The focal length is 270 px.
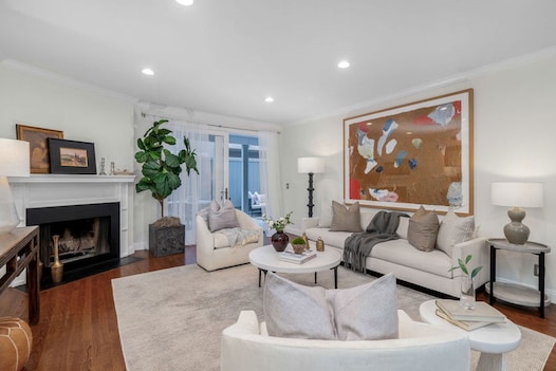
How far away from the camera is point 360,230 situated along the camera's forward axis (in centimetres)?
417

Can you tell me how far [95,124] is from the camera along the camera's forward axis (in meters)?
4.10

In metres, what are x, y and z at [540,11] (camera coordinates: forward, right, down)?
(2.11, 2.06, -1.36)

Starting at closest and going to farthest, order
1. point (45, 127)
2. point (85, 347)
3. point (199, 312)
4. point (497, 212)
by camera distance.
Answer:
1. point (85, 347)
2. point (199, 312)
3. point (497, 212)
4. point (45, 127)

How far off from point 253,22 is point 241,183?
404 cm

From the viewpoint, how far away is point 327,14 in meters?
2.20

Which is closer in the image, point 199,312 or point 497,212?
point 199,312

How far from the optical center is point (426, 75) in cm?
340

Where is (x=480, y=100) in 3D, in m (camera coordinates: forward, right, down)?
(3.21, 2.42, -1.00)

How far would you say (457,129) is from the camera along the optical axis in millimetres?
3389

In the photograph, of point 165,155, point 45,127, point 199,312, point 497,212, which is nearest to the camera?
point 199,312

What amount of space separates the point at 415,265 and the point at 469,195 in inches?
46.7

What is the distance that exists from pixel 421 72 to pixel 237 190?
4.09 m

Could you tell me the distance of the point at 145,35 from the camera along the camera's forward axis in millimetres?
2566

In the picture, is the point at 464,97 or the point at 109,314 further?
the point at 464,97

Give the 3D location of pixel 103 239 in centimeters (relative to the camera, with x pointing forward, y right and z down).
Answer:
(420, -266, 83)

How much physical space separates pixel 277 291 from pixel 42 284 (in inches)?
141

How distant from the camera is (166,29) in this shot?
8.06 ft

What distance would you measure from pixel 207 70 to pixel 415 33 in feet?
7.41

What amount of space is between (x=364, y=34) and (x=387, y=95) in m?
1.87

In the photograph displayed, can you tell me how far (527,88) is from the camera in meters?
2.83

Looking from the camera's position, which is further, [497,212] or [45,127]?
[45,127]

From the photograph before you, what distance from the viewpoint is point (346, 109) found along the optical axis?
4.88m
